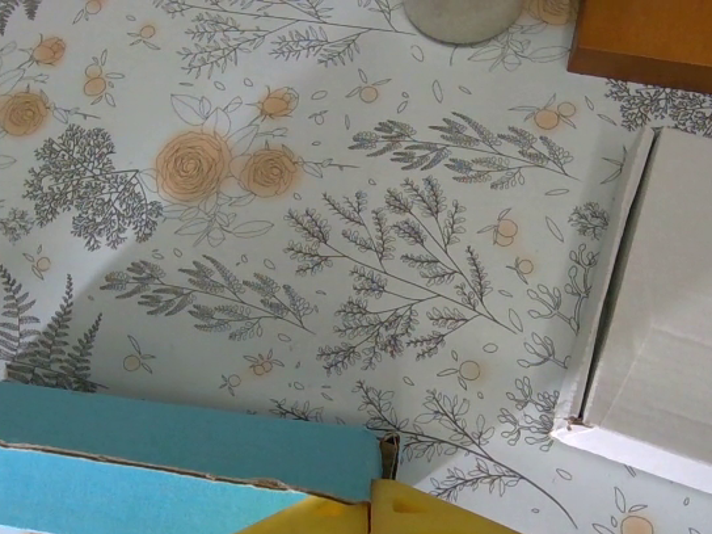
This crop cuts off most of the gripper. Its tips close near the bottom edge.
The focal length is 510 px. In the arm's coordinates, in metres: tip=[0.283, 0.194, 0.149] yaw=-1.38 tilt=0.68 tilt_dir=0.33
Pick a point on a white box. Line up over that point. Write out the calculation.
White box: at (698, 327)
Where the gripper would land: (398, 467)
Gap right in the image ≈ 0.118 m
Gap up in the image ≈ 0.053 m
Image right, in the arm's axes = (cos(yaw), sin(yaw)) = (cos(-1.38), sin(-1.38)) = (0.190, -0.982)
Image up, in the arm's axes = (-sin(yaw), cos(yaw)) = (0.982, 0.190)
Move = gap right × image right + gap up × image up = 0.118 × (0.190, -0.982) + 0.053 × (0.982, 0.190) = (0.074, -0.106) m
Goal = tip + move = (0.283, 0.194) + (0.074, -0.106) = (0.357, 0.088) m
Distance to move = √(0.074² + (-0.106)²) = 0.129 m
Lined up to begin with (within 0.02 m)? 0.129 ≥ 0.02, so no
